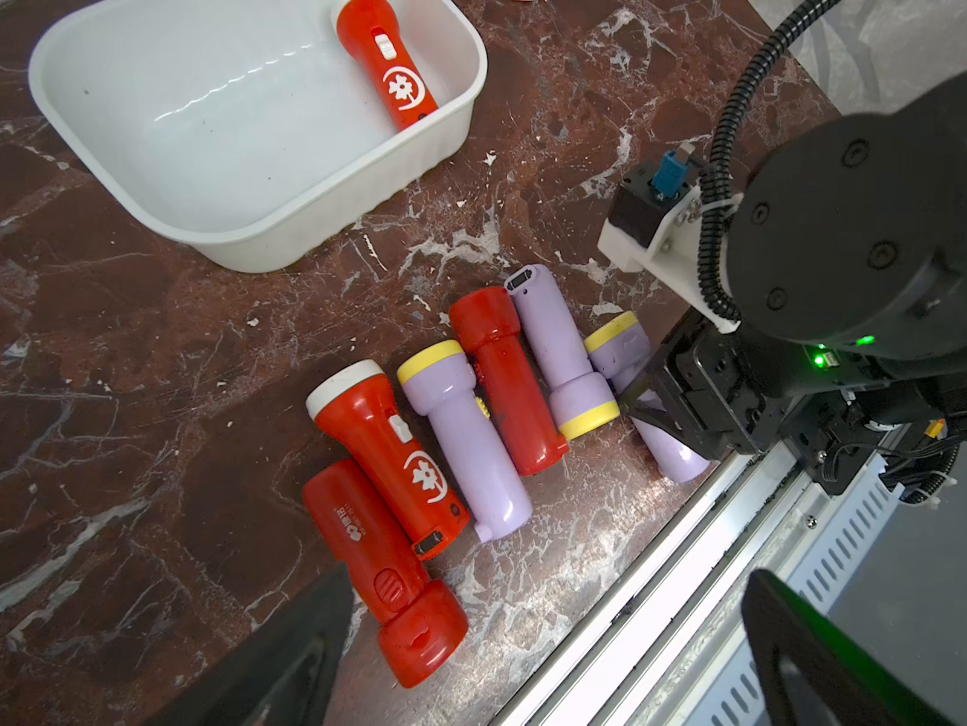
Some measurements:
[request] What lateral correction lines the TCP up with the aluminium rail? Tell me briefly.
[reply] Probably 3.4in to the right.
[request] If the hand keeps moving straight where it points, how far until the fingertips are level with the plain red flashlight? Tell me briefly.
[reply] 7.0in forward.
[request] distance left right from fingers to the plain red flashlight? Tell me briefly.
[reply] Maybe 0.9in to the left.
